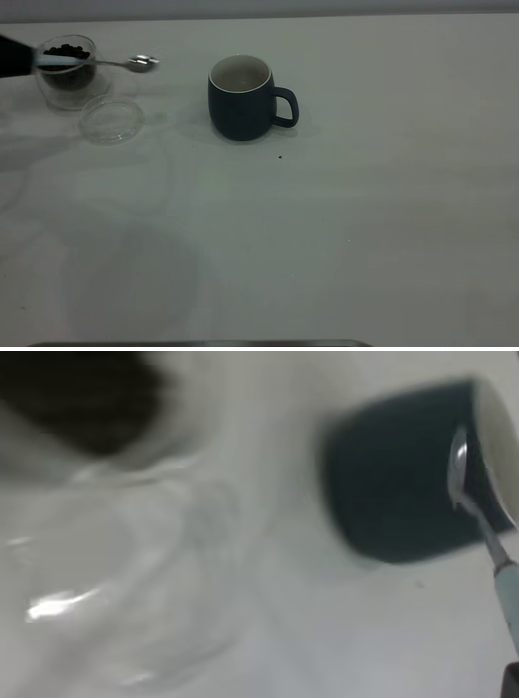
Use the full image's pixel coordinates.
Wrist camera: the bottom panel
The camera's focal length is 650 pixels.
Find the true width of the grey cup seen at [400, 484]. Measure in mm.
About 112 mm.

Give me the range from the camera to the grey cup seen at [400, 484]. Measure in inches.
About 13.0 in.

